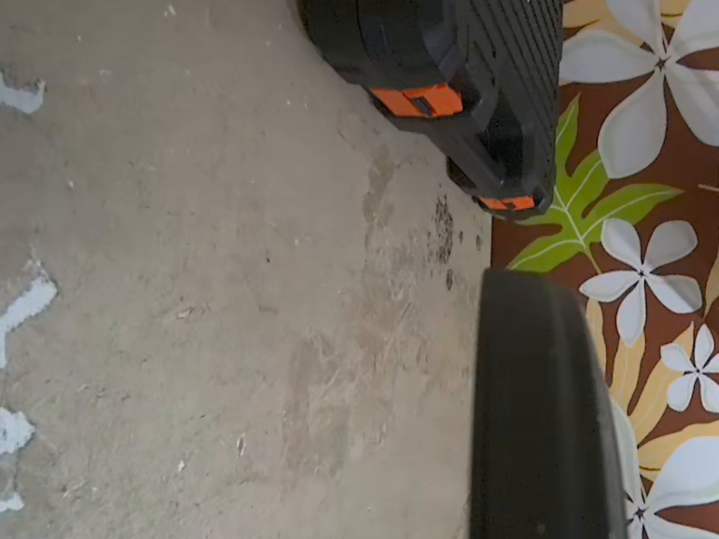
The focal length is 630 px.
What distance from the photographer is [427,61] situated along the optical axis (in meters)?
0.352

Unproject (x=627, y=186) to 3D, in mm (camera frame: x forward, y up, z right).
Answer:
(708, 96, 313)

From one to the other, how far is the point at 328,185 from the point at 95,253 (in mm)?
160

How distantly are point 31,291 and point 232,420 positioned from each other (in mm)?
110

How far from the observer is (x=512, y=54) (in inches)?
18.55

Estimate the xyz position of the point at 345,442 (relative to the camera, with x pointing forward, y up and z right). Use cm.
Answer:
(41.8, -10.4, -0.7)

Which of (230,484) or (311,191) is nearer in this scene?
(230,484)

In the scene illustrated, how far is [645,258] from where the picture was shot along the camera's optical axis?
0.690m

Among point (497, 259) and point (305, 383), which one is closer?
point (305, 383)

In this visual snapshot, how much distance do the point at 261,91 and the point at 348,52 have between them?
5.2 cm

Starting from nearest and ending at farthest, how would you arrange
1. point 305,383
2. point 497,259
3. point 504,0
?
1. point 305,383
2. point 504,0
3. point 497,259

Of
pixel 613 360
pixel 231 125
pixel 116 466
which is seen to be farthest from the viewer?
pixel 613 360

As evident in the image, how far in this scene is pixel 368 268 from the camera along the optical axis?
0.444 meters

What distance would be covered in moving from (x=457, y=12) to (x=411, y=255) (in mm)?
195

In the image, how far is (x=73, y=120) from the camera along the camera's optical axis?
0.839 feet

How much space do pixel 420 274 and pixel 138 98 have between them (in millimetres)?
280

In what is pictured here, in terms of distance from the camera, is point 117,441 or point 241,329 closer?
point 117,441

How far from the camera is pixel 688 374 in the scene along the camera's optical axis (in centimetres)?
65.6

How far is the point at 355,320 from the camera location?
0.428 m

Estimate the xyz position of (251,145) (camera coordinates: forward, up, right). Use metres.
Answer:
(0.337, 0.053, -0.045)

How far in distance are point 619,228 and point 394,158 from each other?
360mm

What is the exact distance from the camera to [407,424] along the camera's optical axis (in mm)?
510

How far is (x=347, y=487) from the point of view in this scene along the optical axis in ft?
1.383
